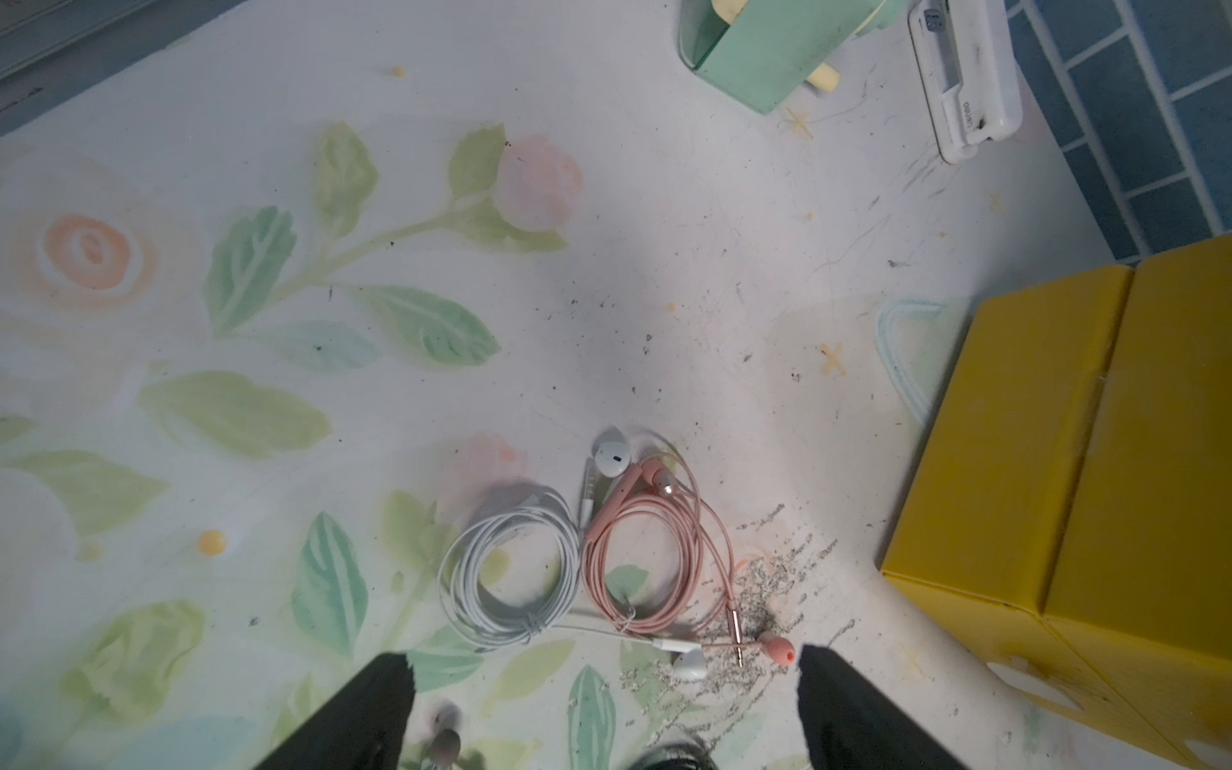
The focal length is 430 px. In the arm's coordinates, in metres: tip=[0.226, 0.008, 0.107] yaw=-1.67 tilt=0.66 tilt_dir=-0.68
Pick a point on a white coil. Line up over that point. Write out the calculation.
White coil: at (466, 586)
Going straight down, the gripper lands at: (512, 554)
Error right in the image ≈ -0.019 m
Error up in the image ≈ -0.009 m
Image right, in the arm's axes = (cos(yaw), sin(yaw)) = (cos(-1.67), sin(-1.67)) = (-0.099, -0.995)
Image up, in the arm's axes = (-sin(yaw), cos(yaw)) = (0.995, -0.099)
Move = error right · image right + error up · image up = -0.019 · (-0.099, -0.995) + (-0.009) · (0.995, -0.099) = (-0.007, 0.020) m
Goal = tip + move = (0.226, 0.008) + (-0.007, 0.020) = (0.219, 0.028) m
Length of the move = √((-0.007)² + 0.020²) = 0.021 m
Already lined up (within 0.02 m)? 0.021 ≥ 0.02, so no
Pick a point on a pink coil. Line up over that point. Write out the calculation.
Pink coil: at (658, 513)
Going straight down, the gripper lands at: (512, 554)
Error right in the image ≈ 0.070 m
Error up in the image ≈ 0.013 m
Image right, in the arm's axes = (cos(yaw), sin(yaw)) = (cos(-1.67), sin(-1.67)) = (-0.099, -0.995)
Image up, in the arm's axes = (-sin(yaw), cos(yaw)) = (0.995, -0.099)
Move = error right · image right + error up · image up = 0.070 · (-0.099, -0.995) + 0.013 · (0.995, -0.099) = (0.006, -0.071) m
Goal = tip + move = (0.226, 0.008) + (0.006, -0.071) = (0.232, -0.063) m
Length of the move = √(0.006² + (-0.071)²) = 0.071 m
Already lined up (within 0.02 m)? 0.071 ≥ 0.02, so no
